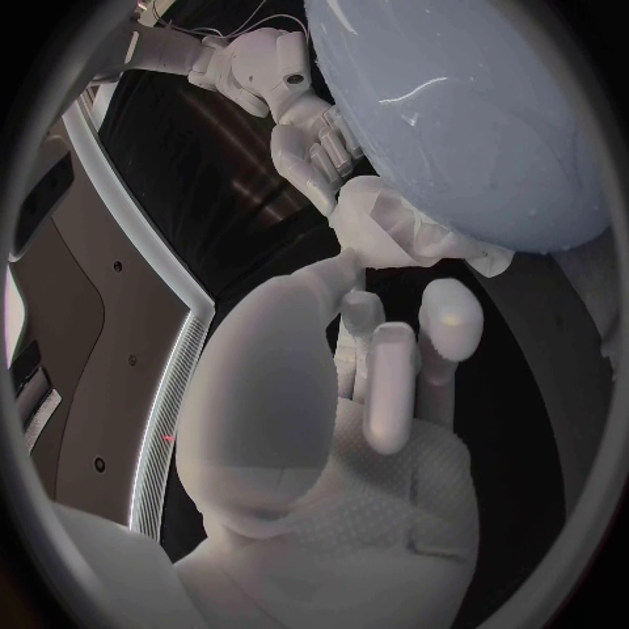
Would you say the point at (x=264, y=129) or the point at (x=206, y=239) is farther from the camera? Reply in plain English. Between the point at (x=264, y=129) and the point at (x=206, y=239), the more distant from the lens is the point at (x=206, y=239).
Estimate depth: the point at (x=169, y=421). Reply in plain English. The estimated depth of the point at (x=169, y=421) from the camera is 96.0 cm.
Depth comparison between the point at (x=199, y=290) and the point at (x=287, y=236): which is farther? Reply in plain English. Comparing the point at (x=199, y=290) with the point at (x=287, y=236), the object at greater depth is the point at (x=199, y=290).
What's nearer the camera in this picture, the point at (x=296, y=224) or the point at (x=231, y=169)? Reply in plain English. Between the point at (x=296, y=224) and the point at (x=231, y=169), the one more in the foreground is the point at (x=231, y=169).
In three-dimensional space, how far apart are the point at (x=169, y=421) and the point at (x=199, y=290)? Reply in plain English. The vector from the point at (x=169, y=421) to the point at (x=199, y=290) has a length of 90.7 cm.
